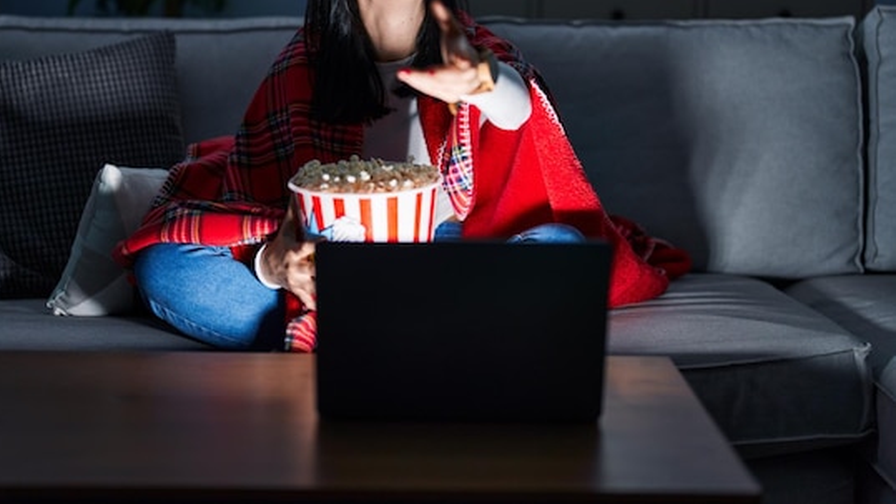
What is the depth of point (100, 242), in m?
1.963
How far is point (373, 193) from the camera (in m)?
1.370
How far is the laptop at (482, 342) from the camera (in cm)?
119.7
